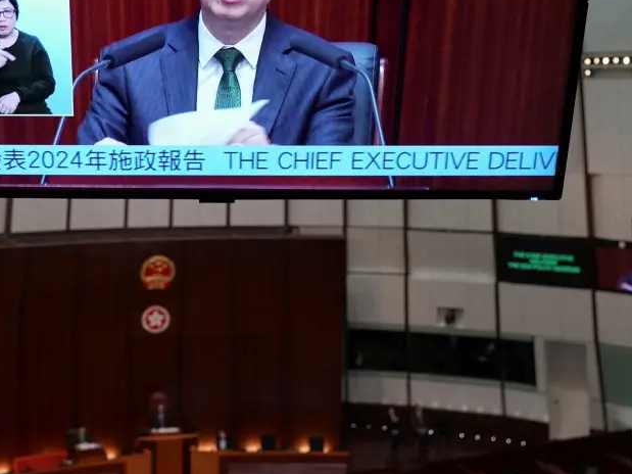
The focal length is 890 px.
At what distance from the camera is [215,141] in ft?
10.4

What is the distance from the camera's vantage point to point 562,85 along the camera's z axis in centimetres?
325

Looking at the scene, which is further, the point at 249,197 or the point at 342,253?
the point at 342,253

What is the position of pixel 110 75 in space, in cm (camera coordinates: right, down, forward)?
(-72, -57, 308)

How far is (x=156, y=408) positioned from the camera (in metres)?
10.9

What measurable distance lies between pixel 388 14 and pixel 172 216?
946 cm

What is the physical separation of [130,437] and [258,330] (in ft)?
6.86

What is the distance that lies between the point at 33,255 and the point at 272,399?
11.5 ft

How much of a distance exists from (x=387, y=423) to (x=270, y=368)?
7.39 ft

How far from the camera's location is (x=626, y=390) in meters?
11.7

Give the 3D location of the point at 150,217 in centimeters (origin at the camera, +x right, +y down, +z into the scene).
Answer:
(-229, -27, 1220)

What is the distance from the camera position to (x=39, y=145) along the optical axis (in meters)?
3.14

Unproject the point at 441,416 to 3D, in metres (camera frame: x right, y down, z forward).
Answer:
(1.70, 2.45, 12.62)

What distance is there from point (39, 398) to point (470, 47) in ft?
28.6

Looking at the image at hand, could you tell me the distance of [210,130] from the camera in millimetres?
3171

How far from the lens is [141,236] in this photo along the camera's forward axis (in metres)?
11.1

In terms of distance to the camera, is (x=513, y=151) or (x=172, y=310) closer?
(x=513, y=151)

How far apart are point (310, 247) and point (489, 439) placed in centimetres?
366

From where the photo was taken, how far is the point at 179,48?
10.1 ft

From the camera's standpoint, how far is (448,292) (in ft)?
40.8
